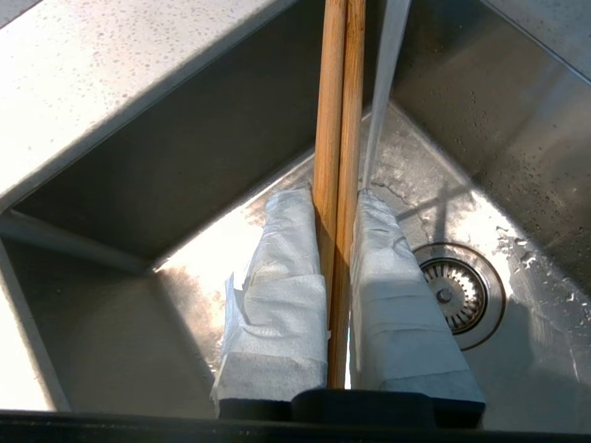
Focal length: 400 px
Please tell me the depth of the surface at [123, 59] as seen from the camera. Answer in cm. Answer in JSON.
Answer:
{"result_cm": 32.2}
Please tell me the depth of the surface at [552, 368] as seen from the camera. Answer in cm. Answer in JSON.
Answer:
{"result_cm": 39.6}
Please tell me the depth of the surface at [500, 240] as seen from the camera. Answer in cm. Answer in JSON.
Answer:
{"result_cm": 44.0}
